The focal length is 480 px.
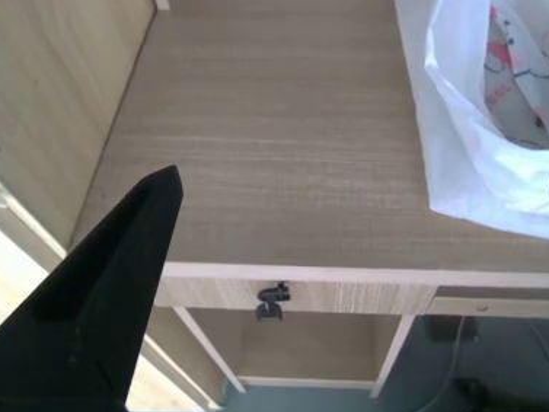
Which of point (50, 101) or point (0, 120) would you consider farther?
point (50, 101)

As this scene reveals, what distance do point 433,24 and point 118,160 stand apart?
0.29 metres

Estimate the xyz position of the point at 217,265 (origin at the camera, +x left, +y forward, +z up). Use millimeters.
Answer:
(44, 388, -47)

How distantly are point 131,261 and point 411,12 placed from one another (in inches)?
17.96

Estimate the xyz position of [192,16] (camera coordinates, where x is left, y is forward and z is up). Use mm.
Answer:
(92, 558, 213)

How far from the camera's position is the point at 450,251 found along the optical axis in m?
0.38

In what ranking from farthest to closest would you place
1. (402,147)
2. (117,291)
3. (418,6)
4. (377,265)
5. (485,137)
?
(418,6) > (402,147) > (377,265) > (485,137) > (117,291)

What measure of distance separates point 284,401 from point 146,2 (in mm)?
766

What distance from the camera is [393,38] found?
1.707 feet

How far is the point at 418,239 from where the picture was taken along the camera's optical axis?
38.5 centimetres

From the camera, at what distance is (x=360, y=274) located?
1.252ft

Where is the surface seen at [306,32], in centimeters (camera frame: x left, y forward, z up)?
(-3.5, 53.3, 18.9)

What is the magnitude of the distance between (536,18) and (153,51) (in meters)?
0.41

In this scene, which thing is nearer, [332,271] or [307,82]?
[332,271]

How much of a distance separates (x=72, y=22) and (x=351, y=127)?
9.80 inches

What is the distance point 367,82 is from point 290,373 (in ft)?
1.96

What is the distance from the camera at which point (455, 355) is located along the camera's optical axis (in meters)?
0.99

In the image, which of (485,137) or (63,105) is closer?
(485,137)

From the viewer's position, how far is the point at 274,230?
15.72 inches

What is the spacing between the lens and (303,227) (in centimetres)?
39.8

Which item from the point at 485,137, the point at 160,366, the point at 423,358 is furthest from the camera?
the point at 423,358

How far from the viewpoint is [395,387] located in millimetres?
968

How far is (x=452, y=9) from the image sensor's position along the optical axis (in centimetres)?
37.0
